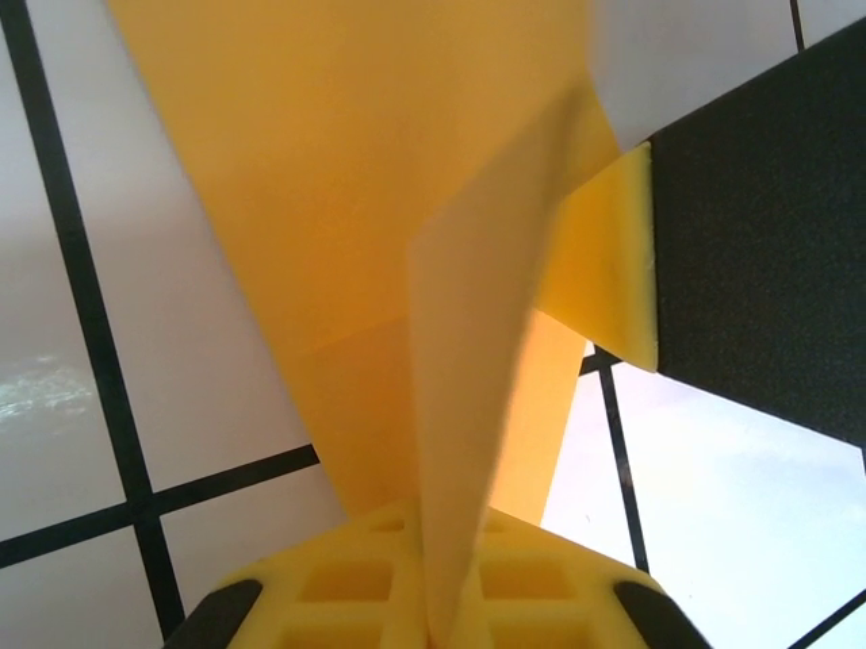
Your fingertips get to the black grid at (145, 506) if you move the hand 4.8cm to the left, 0.7cm up and 0.4cm back.
